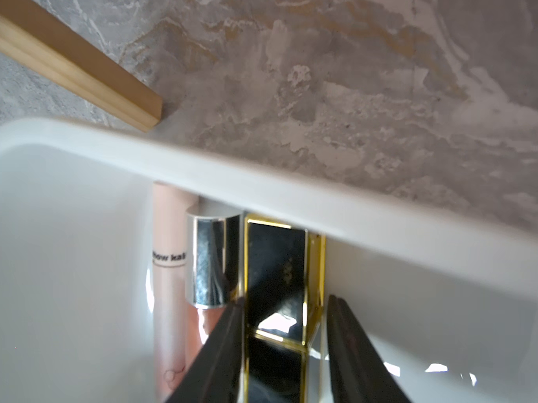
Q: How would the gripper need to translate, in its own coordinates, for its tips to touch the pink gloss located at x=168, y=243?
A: The move that takes the tool tip to the pink gloss located at x=168, y=243, in its own frame, is 5 cm left, 1 cm up and 2 cm forward.
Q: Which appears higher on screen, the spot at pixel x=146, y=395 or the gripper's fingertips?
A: The gripper's fingertips are higher in the image.
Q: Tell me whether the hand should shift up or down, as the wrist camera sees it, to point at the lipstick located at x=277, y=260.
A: In the camera picture, the jaws need to travel toward the lipstick located at x=277, y=260 by going up.
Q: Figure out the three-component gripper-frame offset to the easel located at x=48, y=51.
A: I can touch the easel located at x=48, y=51 with my fingertips by moving 8 cm left, 8 cm up and 2 cm forward.
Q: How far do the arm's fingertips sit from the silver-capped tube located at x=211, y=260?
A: From the fingertips, the distance to the silver-capped tube located at x=211, y=260 comes to 4 cm.
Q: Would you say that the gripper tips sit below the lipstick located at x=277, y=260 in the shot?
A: Yes.
